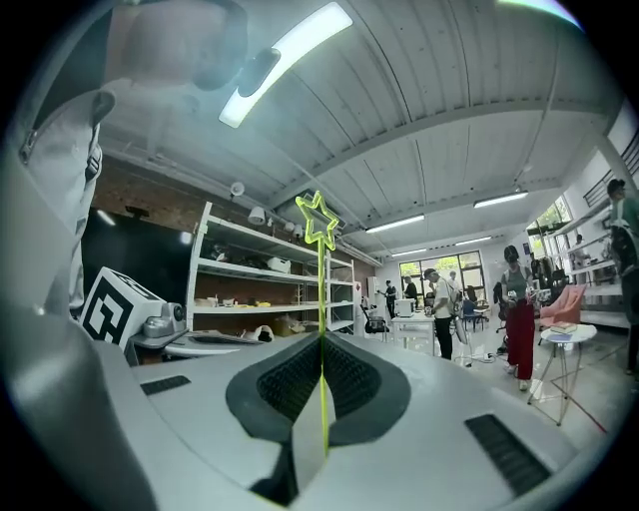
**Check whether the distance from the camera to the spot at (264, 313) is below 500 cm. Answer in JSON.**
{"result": true}

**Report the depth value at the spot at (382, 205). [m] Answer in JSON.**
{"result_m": 3.079}

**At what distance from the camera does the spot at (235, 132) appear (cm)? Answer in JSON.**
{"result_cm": 142.6}

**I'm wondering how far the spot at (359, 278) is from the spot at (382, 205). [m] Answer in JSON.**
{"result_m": 3.413}

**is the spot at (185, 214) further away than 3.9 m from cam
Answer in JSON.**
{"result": false}

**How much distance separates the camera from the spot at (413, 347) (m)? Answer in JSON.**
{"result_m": 2.791}

